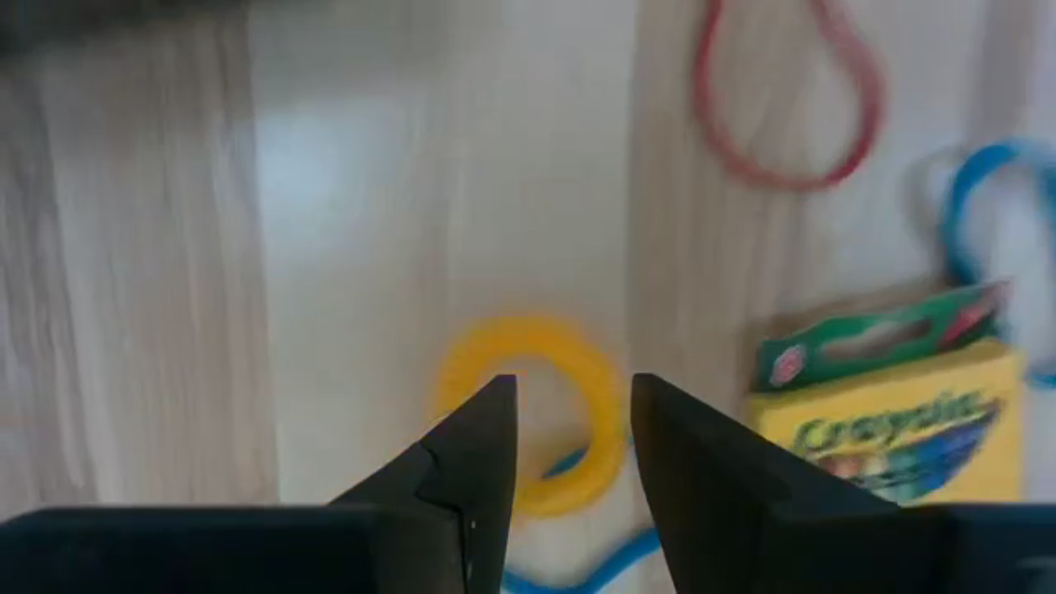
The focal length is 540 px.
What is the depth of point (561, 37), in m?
0.123
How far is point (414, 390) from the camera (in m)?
0.136
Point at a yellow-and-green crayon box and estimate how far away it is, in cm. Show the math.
Position in the image: (888, 395)
Edge pixels: (751, 401), (1019, 392)
Size in the image = √((1019 - 751)² + (401 - 392)²) = 268 px
Physical size ≈ 7.2 cm
Depth = focal length · physical size / size in the image = 540 · 7.2 / 268 = 14.5 cm
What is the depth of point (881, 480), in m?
0.143
